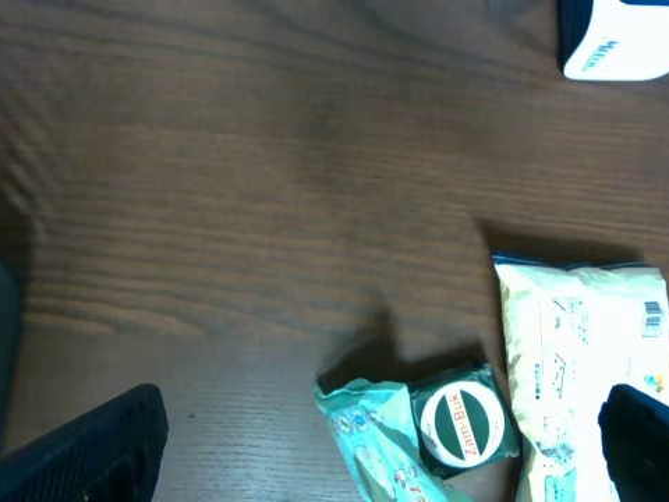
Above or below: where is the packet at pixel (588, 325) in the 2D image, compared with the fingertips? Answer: In the 2D image, the packet at pixel (588, 325) is above the fingertips.
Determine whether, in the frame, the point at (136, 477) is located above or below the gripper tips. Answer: The point at (136, 477) appears below the gripper tips in the frame.
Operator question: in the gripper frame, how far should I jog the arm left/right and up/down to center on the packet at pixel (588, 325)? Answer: The alignment correction needed for the packet at pixel (588, 325) in the gripper's frame is 12.8 cm right and 8.9 cm down.
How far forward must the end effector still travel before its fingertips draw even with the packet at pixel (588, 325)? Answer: Roughly 15.7 cm ahead of the tips.
